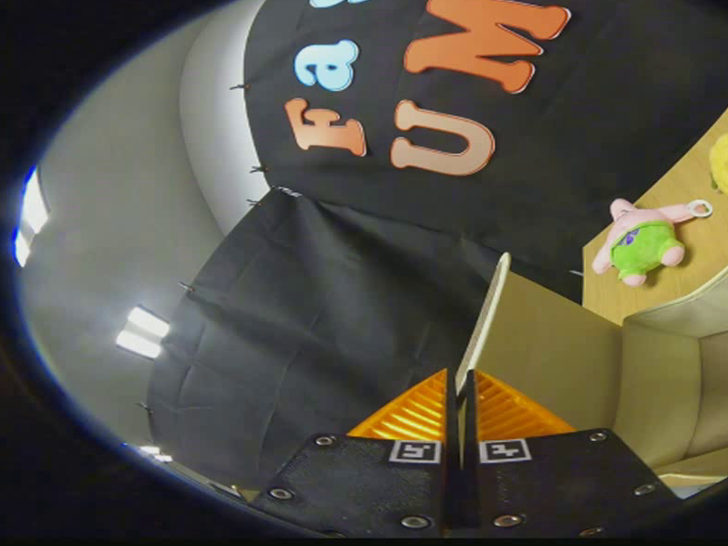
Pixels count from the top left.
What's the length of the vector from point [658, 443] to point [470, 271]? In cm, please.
97.8 centimetres

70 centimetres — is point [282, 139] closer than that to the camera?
no

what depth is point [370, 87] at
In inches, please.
27.0 inches

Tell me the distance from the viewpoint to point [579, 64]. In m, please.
0.359 metres

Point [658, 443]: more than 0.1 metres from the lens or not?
yes

